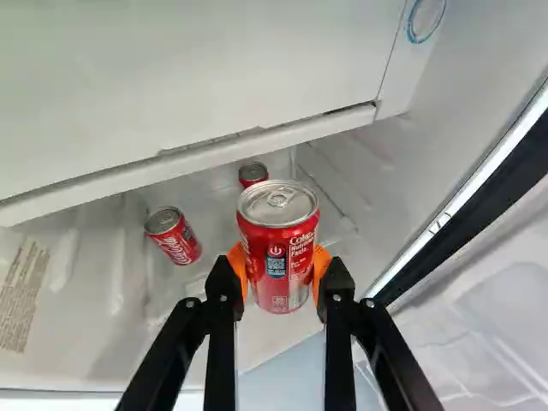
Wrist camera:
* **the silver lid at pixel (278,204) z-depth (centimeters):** 13.2
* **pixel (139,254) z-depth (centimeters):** 35.4
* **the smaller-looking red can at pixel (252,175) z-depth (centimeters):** 37.5
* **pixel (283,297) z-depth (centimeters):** 15.7
